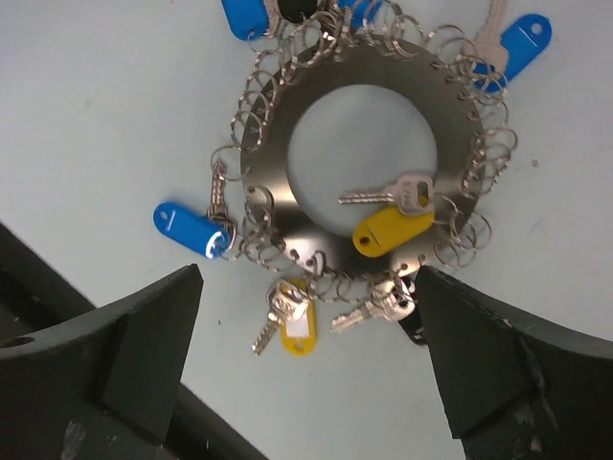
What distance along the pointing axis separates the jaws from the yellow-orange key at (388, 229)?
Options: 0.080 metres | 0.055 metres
0.055 metres
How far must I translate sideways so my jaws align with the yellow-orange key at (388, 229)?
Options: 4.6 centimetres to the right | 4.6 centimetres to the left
4.6 centimetres to the right
